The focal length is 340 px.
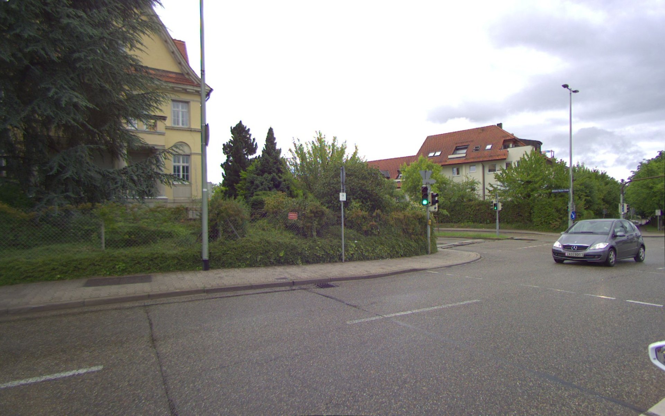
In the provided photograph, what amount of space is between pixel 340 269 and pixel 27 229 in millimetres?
8768

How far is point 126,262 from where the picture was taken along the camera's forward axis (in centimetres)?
819

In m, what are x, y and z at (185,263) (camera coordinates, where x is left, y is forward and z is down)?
(3.87, 8.85, 1.33)

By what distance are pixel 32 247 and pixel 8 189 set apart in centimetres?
260

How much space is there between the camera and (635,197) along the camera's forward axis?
4935 centimetres

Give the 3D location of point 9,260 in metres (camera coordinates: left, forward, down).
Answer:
(6.86, 7.18, 1.02)

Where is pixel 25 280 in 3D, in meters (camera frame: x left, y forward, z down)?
(6.58, 7.25, 1.43)

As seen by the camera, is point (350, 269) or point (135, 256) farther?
point (350, 269)

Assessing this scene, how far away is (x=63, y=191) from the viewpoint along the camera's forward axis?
11295mm

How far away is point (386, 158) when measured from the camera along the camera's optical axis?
63.8 meters

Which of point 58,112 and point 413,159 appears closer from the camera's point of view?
point 58,112

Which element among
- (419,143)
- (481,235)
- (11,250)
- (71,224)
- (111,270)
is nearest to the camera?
(111,270)

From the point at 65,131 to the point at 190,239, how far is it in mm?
5225

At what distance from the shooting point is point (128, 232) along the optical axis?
31.6 ft

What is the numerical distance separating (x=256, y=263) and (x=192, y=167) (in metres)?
14.4

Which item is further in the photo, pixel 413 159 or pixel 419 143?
pixel 419 143

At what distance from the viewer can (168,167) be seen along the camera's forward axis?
20.9 m

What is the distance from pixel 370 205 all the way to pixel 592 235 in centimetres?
811

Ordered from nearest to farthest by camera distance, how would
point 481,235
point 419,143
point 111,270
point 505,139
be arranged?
point 111,270, point 481,235, point 505,139, point 419,143

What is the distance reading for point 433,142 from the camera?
56.0 meters

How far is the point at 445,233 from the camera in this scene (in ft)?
102

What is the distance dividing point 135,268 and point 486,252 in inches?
571

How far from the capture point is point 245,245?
9627mm
